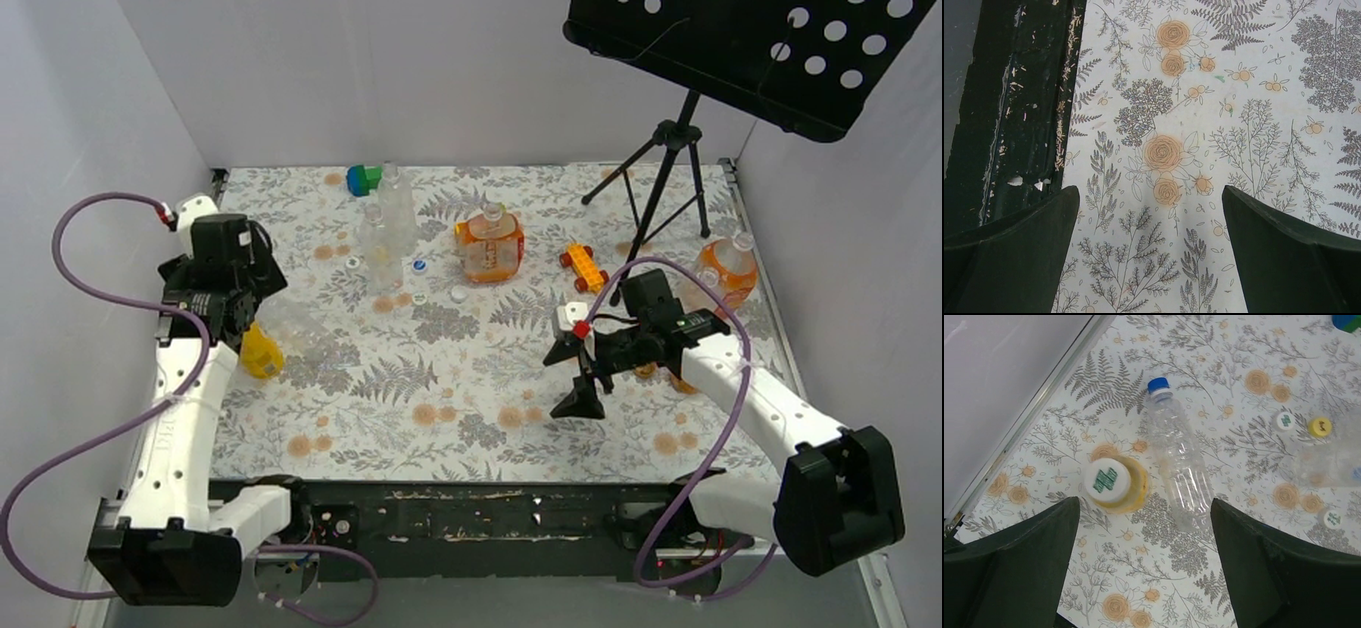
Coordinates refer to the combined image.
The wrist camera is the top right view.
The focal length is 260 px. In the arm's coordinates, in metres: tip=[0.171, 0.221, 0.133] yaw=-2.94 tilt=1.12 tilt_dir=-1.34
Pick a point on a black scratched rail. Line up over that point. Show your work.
Black scratched rail: at (1015, 98)
Spot straight below the gripper: (1159, 206)
Error right in the picture ≈ -0.175 m
Error up in the picture ≈ 0.132 m
Picture right, in the arm's axes = (cos(yaw), sin(yaw)) = (cos(-2.94), sin(-2.94)) = (-0.980, -0.200)
Picture up, in the arm's axes = (-sin(yaw), cos(yaw)) = (0.200, -0.980)
Move = error right × picture right + error up × picture up = -0.175 × (-0.980, -0.200) + 0.132 × (0.200, -0.980) = (0.198, -0.094) m
New position = tip + move = (0.171, 0.221) + (0.198, -0.094) = (0.369, 0.127) m
Distance to move = √(0.198² + (-0.094)²) = 0.219 m
Lined up to begin with (within 0.02 m)? 0.219 ≥ 0.02, so no
